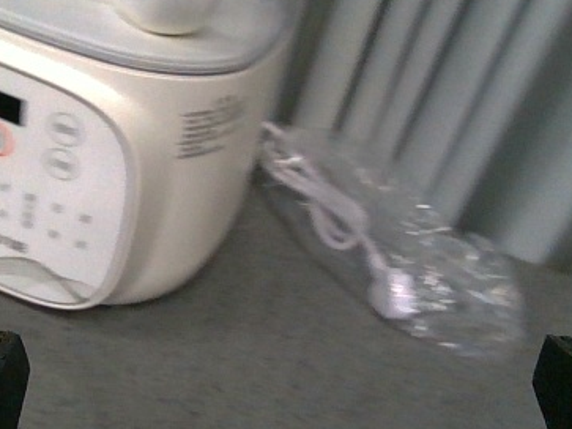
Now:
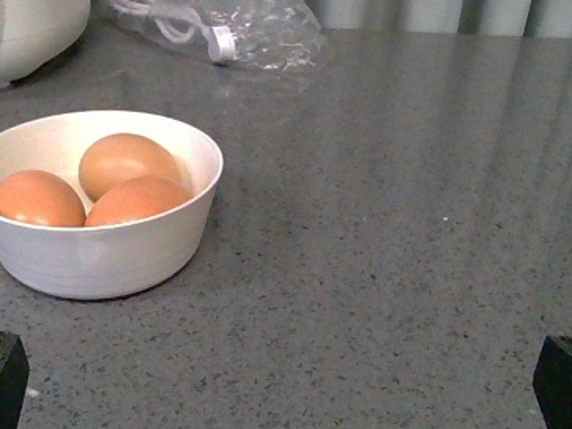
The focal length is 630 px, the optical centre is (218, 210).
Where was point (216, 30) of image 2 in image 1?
[391, 276]
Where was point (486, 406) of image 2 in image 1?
out of view
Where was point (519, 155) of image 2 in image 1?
out of view
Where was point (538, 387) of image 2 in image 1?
on the gripper
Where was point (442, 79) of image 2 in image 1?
out of view
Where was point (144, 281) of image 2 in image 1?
out of view
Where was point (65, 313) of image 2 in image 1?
out of view
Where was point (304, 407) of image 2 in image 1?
out of view
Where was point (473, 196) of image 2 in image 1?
out of view
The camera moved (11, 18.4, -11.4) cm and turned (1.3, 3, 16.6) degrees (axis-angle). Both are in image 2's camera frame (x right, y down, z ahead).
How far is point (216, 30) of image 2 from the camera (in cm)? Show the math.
Same point in image 1: (391, 276)
Lens distortion: small
Without the rotation = (391, 276) rotated by (-1.3, -3, -16.6) degrees = (370, 242)
Disparity in y = 242 − 30 = 212 px
Pixels from centre = 242 − 210 = 32 px
Depth = (focal length × move down − pixels from centre × move ahead) ÷ disparity = (630 × 18.4 − 32 × (-11.4)) ÷ 212 = (11592 − (-364.8)) ÷ 212 = 11956.8 ÷ 212 = 56.4 cm
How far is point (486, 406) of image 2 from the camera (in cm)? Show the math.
Same point in image 1: out of view, so can't triangulate
Estimated depth ≈ 22.9 cm
